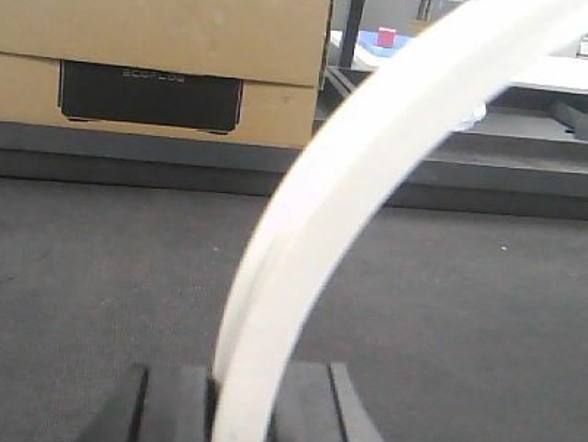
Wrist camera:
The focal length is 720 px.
1. Say the depth of point column 404, row 366. Roughly is fine.
Point column 404, row 366 sits about 708 mm away.
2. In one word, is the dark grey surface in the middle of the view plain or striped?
Plain
3. From this vantage point, how far off is point column 250, row 394? Roughly is fine.
Approximately 90 mm.
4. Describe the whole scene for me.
A thick, pale, curved object sweeps up from the bottom of the view to the upper right, very close to the camera. Behind it is a dark grey surface with a few small specks, and a cardboard carton sits at the back on the left. Some blurry items, including a small pinkish-red one, are in the background at the upper right.
5. Distance from camera: which is greater, the white pipe at column 350, row 157 or the point at column 145, row 50?
The point at column 145, row 50 is deeper.
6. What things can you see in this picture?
I can see a curved white tube, a brown cardboard box, a dark grey surface, dark gripper parts and some blurry items in the background.
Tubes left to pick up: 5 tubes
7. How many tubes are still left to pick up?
There are 5 tubes left to pick up.
